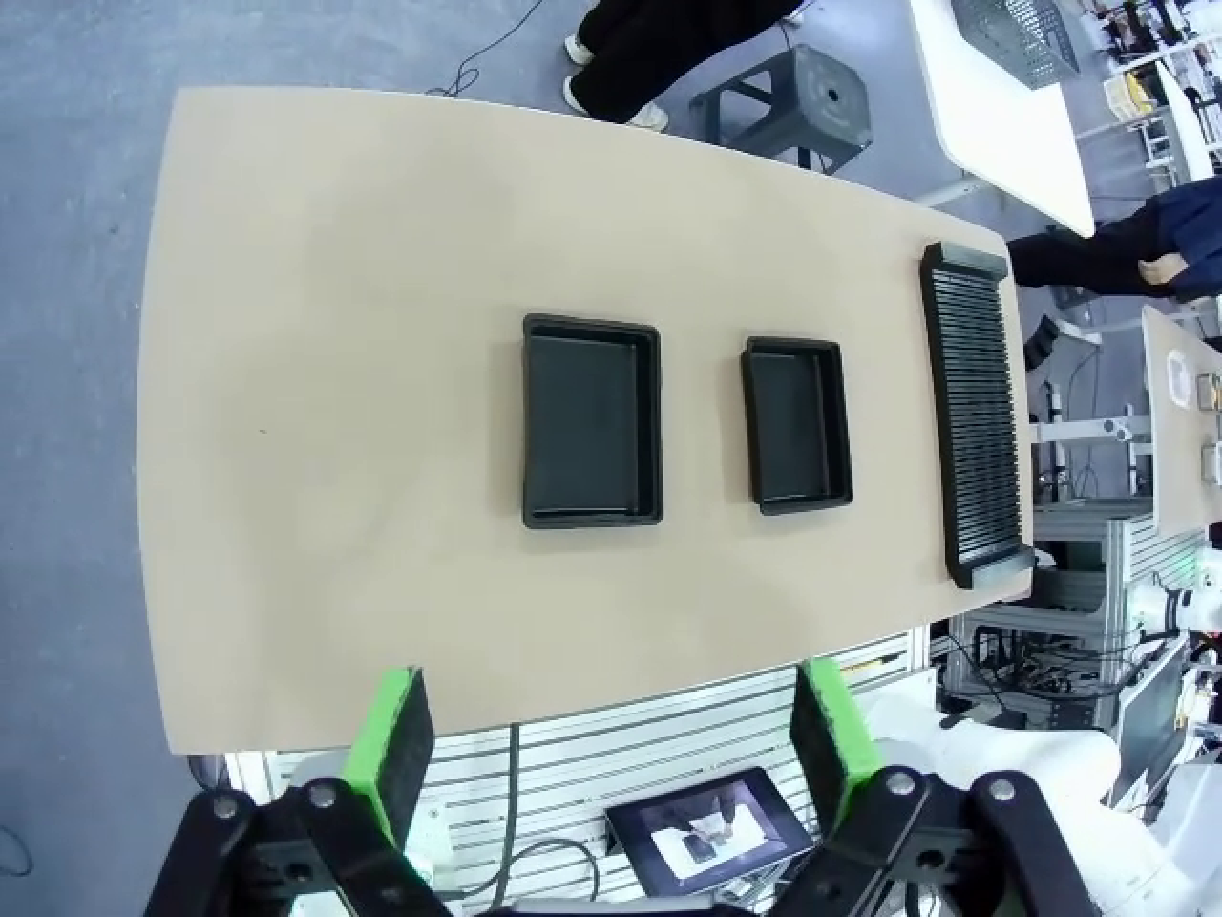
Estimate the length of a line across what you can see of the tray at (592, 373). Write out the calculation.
Actual size: about 12.9 cm
Edges: (526, 422), (659, 422)
Apparent size = 659 - 526 = 133 px
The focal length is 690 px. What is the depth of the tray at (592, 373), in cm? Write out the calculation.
Depth = focal length * actual size / apparent size = 690 * 12.9 / 133 = 66.9 cm
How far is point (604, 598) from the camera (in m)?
0.654
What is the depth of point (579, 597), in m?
0.642
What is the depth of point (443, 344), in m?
0.590
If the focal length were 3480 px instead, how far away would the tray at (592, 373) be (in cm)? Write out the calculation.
Depth = focal length * actual size / apparent size = 3480 * 12.9 / 133 = 337.5 cm
